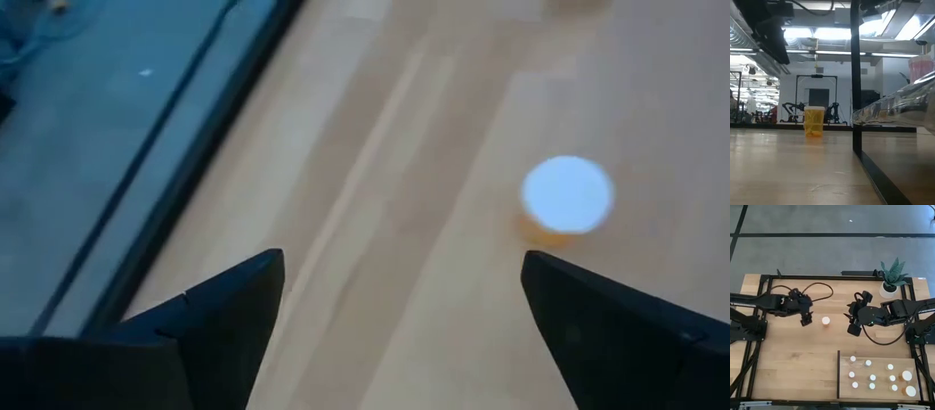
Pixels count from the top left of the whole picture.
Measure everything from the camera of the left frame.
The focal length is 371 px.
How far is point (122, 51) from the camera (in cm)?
186.9
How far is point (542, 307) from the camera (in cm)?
9.6
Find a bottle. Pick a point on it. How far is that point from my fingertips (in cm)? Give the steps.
Where the fingertips would meet: at (402, 273), depth: about 11.0 cm
Bottle: at (566, 196), depth: about 20.5 cm
Forward = object depth - fingertip depth = 20.5 - 11.0 = 9.5 cm
Right of the fingertips: about 10.0 cm
Down from the fingertips: about -2.6 cm
Straight-line distance = sqrt(forward^2 + right^2 + down^2) = sqrt(9.5^2 + 10.0^2 + (-2.6)^2) = 14.0 cm
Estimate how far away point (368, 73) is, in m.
0.35
